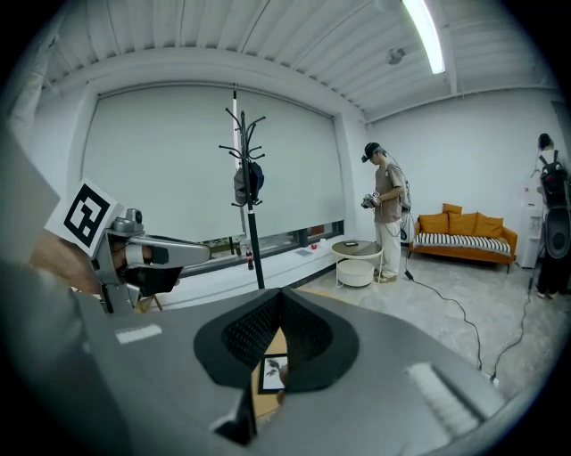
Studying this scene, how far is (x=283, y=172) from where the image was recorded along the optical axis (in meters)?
1.560

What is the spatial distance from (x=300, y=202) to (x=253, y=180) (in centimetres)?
91.1

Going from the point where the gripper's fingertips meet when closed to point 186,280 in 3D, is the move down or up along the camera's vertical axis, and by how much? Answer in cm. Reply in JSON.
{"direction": "down", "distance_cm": 51.6}

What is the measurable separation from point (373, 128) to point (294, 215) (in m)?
2.613

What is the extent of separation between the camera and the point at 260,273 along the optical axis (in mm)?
952

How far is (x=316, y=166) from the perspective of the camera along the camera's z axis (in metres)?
1.813

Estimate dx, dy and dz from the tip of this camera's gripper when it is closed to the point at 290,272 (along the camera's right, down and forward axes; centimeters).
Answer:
(7.5, 51.9, 134.1)

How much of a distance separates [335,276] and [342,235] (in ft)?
2.717

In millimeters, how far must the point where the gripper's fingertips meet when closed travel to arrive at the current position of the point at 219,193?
1332

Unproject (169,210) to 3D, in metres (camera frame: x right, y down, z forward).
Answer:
(-1.039, -0.100, 1.014)

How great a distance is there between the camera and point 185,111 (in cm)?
96.3

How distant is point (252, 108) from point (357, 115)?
6.778ft

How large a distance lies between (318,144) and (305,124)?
0.353m

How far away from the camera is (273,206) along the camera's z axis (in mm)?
1518

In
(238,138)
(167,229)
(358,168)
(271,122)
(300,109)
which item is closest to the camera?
(167,229)

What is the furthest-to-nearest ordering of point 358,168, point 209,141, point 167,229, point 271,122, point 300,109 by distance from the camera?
point 358,168
point 300,109
point 271,122
point 209,141
point 167,229

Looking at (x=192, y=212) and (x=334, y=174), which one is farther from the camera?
(x=334, y=174)

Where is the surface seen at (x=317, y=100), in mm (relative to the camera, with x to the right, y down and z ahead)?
(490, -1814, 1580)

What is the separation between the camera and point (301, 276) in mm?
1520

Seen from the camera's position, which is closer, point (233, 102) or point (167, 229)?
point (167, 229)

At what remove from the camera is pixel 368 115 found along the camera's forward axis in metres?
2.085

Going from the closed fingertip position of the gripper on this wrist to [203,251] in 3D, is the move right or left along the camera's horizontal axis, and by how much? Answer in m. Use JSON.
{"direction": "left", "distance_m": 0.101}

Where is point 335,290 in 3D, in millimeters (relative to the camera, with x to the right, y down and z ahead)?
(560, 766, 1347)

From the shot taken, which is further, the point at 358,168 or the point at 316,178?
the point at 358,168

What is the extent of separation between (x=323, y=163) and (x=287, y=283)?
1.716 metres

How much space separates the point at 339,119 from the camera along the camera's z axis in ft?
6.214

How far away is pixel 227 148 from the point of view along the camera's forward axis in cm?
87.7
